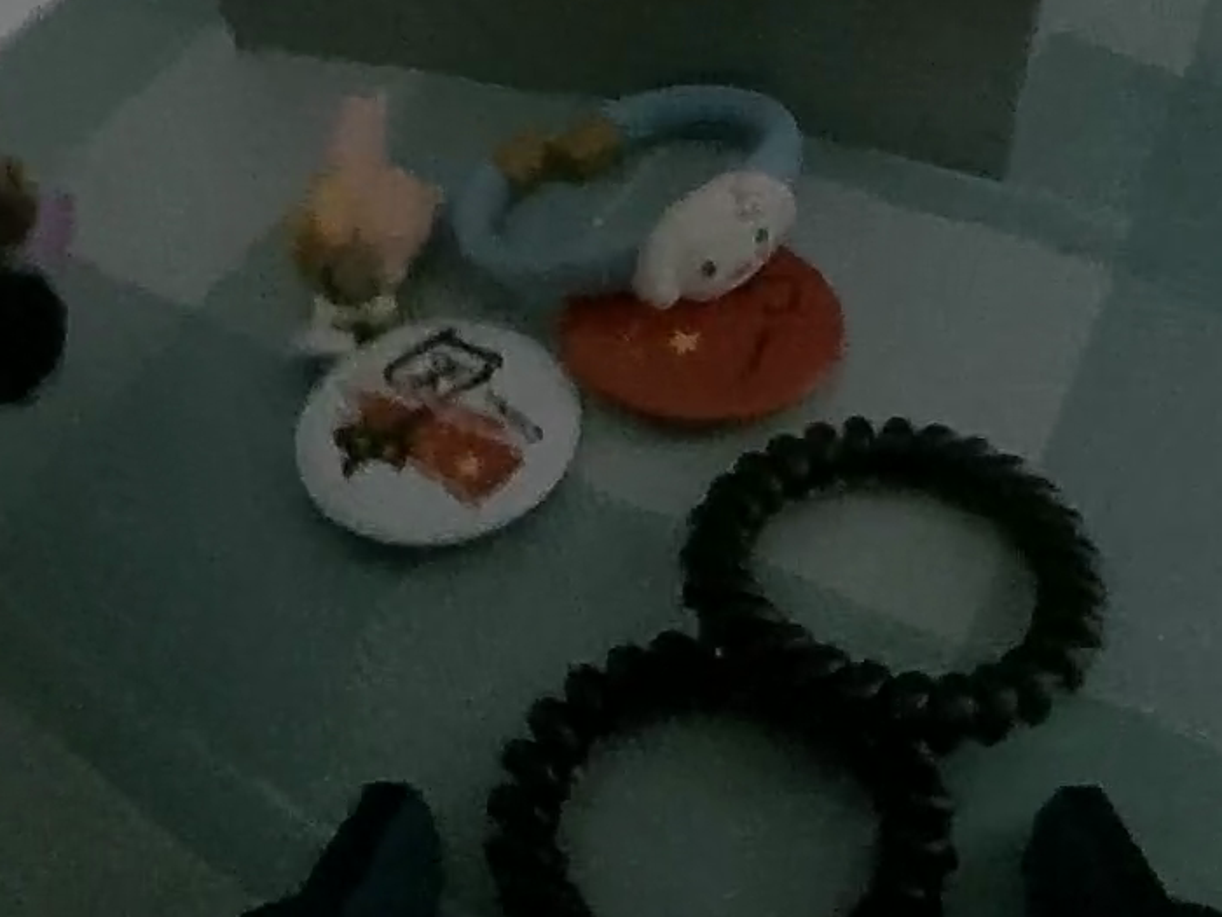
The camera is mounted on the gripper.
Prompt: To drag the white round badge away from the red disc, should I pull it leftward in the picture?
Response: yes

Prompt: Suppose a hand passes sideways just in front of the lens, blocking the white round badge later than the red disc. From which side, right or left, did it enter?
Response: right

